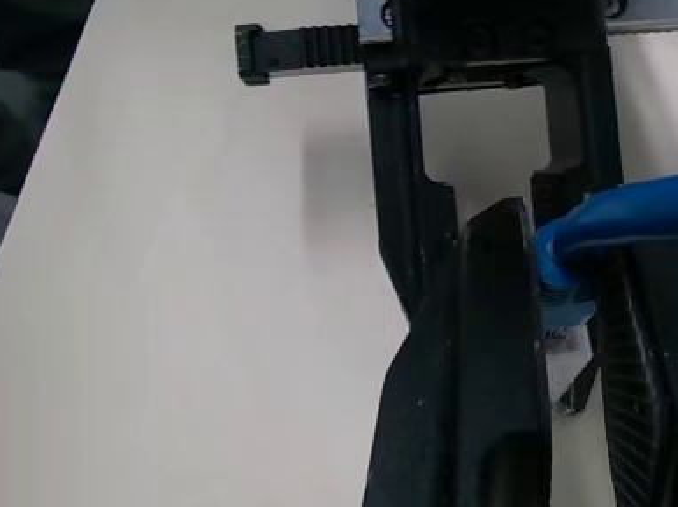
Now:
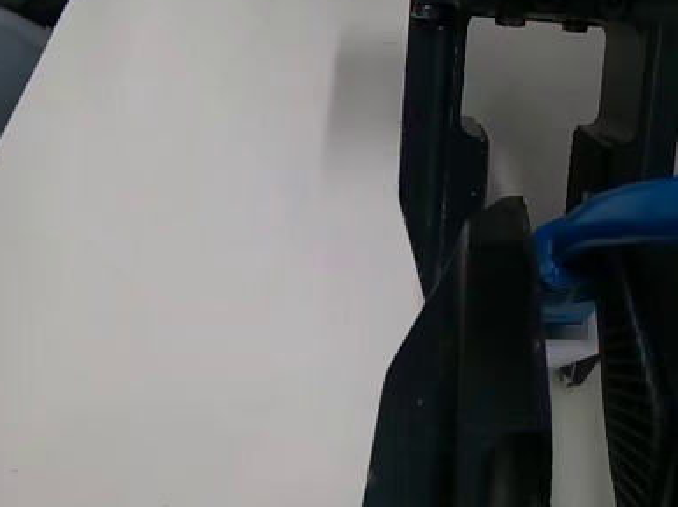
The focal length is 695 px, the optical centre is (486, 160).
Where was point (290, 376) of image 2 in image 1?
[304, 462]
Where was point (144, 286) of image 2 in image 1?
[147, 402]
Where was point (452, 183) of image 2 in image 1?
[431, 235]
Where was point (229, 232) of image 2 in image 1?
[224, 335]
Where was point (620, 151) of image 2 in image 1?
[579, 181]
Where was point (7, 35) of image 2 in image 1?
out of view
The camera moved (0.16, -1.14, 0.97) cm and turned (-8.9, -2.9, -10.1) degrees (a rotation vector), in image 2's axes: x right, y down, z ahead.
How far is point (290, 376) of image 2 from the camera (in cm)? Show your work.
Match in image 1: (304, 462)
Lens distortion: small
Without the rotation = (304, 462) rotated by (8.9, 2.9, 10.1) degrees = (311, 308)
Disparity in y = 308 - 376 = -68 px
Pixels from centre = 308 - 160 = 148 px
Depth = (focal length * move down - pixels from centre * move ahead) / disparity = (695 * (-1.14) - 148 * 0.97) / (-68) = (-792.3 - 143.56) / (-68) = -935.86 / (-68) = 13.8 cm
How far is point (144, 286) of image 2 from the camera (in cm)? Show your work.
Match in image 1: (147, 402)
Lens distortion: small
Without the rotation = (147, 402) rotated by (8.9, 2.9, 10.1) degrees = (174, 227)
Disparity in y = 227 - 286 = -59 px
Pixels from centre = 227 - 160 = 67 px
Depth = (focal length * move down - pixels from centre * move ahead) / disparity = (695 * (-1.14) - 67 * 0.97) / (-59) = (-792.3 - 64.99) / (-59) = -857.29 / (-59) = 14.5 cm
